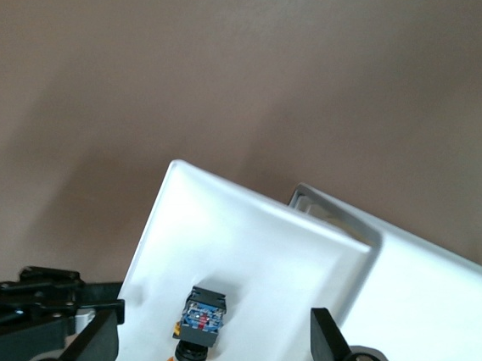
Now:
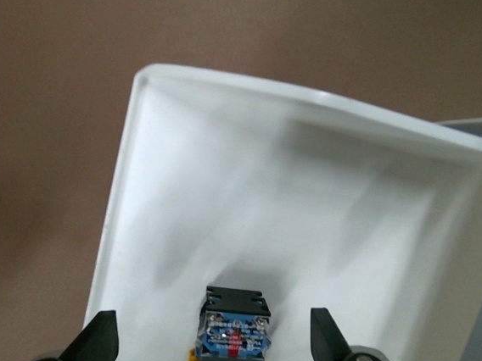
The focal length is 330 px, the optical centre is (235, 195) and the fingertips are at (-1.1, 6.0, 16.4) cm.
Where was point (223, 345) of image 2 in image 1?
[196, 321]
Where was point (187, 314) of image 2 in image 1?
[179, 300]
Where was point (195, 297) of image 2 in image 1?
[185, 291]
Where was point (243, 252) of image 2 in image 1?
[218, 269]
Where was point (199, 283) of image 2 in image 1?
[189, 283]
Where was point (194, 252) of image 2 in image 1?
[189, 265]
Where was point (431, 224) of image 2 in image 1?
[339, 270]
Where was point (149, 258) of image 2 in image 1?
[161, 265]
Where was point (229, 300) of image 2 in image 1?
[204, 296]
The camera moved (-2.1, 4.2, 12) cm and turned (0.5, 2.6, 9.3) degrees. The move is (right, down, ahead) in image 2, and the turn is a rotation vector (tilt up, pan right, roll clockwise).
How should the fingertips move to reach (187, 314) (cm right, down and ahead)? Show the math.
Same point in image 1: (179, 300)
Lens distortion: small
Corrected for the turn = (179, 300) rotated by (-0.5, -2.6, -9.3) degrees = (182, 313)
Disparity in x = 182 − 187 = -5 px, too small to triangulate
Depth by eye ≈ 19.5 cm
Right of the camera = (x − centre x) × depth / focal length = (187 − 235) × 19.5 / 330 = -2.8 cm
Down from the camera = (y − centre y) × depth / focal length = (314 − 195) × 19.5 / 330 = 7.0 cm
Offset = (right, down, depth) − fingertips = (-2.8, 7.0, 19.5) − (-1.1, 6.0, 16.4) = (-1.7, 1.0, 3.1) cm
Between the fingers? no
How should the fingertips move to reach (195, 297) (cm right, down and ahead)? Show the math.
Same point in image 1: (185, 291)
Lens distortion: small
Corrected for the turn = (185, 291) rotated by (-0.5, -2.6, -9.3) degrees = (186, 303)
Disparity in x = 186 − 195 = -9 px, too small to triangulate
Depth by eye ≈ 19.4 cm
Right of the camera = (x − centre x) × depth / focal length = (195 − 235) × 19.4 / 330 = -2.4 cm
Down from the camera = (y − centre y) × depth / focal length = (297 − 195) × 19.4 / 330 = 6.0 cm
Offset = (right, down, depth) − fingertips = (-2.4, 6.0, 19.4) − (-1.1, 6.0, 16.4) = (-1.3, 0.0, 3.0) cm
Between the fingers? no
